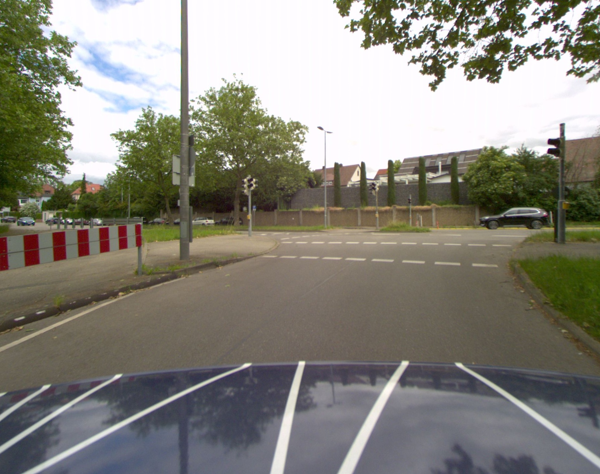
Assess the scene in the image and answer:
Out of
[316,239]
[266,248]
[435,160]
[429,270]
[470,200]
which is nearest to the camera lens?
[429,270]

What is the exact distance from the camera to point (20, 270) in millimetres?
4867

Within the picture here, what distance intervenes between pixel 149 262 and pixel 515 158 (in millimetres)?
32096

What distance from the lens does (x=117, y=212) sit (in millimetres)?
61265

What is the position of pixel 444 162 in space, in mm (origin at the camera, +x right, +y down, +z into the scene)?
(27316, -14026, 56378)

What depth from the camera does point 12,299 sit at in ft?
21.2

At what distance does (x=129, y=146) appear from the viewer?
3248 centimetres

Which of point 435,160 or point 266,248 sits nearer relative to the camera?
point 266,248

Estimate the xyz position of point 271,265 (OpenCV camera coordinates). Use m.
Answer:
(-0.80, 0.78, 8.72)

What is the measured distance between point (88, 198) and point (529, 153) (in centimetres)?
7671

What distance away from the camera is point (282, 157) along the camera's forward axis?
90.8 feet

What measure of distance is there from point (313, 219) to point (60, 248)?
3568 cm

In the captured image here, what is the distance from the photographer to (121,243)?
639 centimetres

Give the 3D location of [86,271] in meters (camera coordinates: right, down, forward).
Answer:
(-6.18, 0.98, 9.03)

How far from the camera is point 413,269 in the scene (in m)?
7.42

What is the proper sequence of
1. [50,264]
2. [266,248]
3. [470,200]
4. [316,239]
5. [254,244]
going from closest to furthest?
1. [50,264]
2. [266,248]
3. [254,244]
4. [316,239]
5. [470,200]

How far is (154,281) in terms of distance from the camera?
688 cm

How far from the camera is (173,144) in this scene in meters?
32.6

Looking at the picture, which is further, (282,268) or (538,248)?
(538,248)

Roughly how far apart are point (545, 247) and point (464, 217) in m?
24.3

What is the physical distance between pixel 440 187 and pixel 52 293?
35.8 m

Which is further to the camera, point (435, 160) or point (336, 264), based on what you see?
point (435, 160)

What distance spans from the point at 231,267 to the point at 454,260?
239 inches
